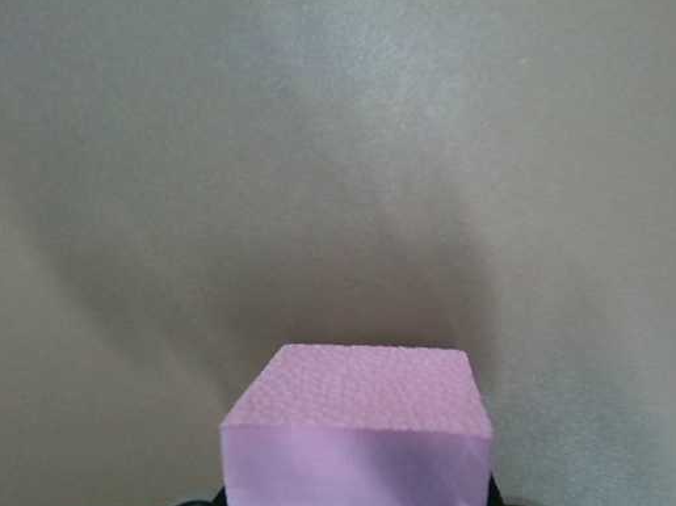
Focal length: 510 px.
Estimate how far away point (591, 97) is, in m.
0.16
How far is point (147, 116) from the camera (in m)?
0.16
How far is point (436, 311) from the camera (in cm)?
17.0
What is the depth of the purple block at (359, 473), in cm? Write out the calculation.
True span ≈ 5.8 cm
Edges: (225, 473), (488, 473)
Span in pixels = 488 - 225 = 263 px
Distance from the camera = focal length × true span / span in pixels = 510 × 5.8 / 263 = 11.2 cm
